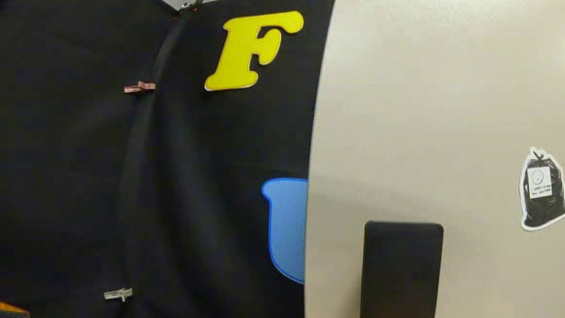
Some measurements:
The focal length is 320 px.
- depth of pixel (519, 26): 0.14 metres
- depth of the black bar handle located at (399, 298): 0.10 metres
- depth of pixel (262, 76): 0.86 metres
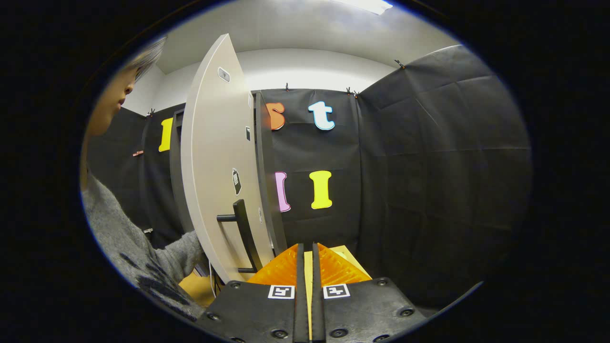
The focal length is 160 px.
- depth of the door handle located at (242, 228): 0.14 metres
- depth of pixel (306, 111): 1.04 metres
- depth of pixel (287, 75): 1.04 metres
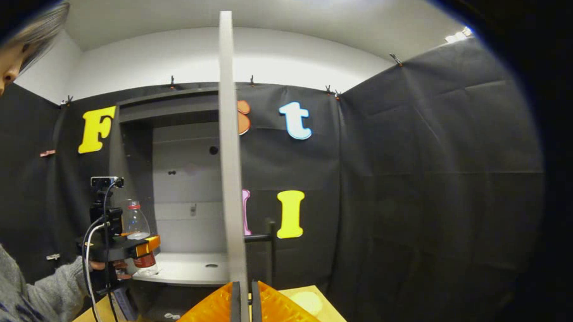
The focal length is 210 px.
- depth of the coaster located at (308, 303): 0.61 metres
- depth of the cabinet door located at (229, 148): 0.14 metres
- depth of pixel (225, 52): 0.15 metres
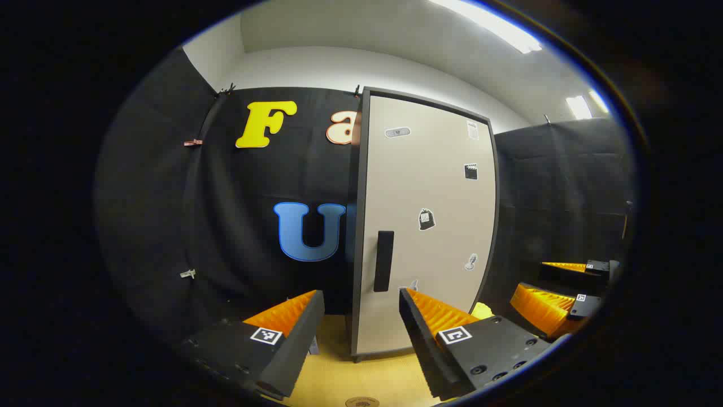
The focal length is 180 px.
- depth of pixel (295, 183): 0.77 metres
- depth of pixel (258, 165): 0.73 metres
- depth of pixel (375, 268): 0.33 metres
